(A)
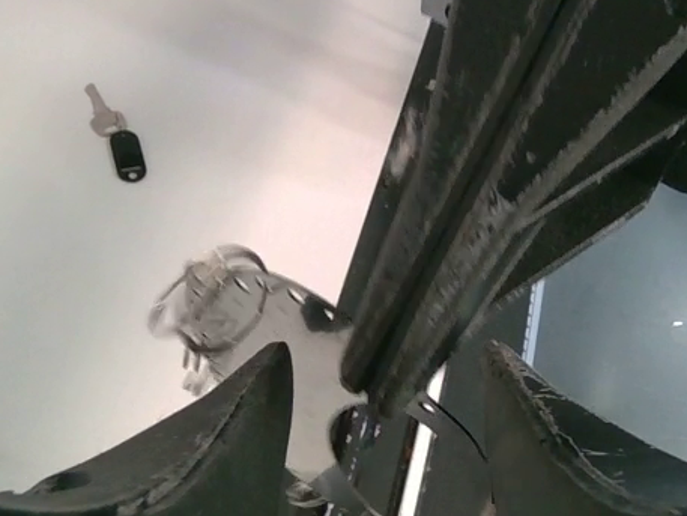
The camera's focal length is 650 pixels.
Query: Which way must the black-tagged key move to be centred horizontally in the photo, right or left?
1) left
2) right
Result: 2
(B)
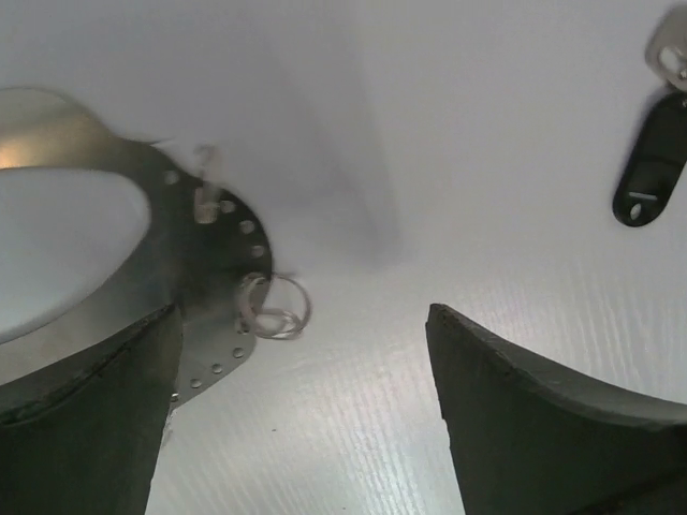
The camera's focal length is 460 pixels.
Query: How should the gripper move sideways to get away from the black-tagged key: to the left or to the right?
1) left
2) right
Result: 1
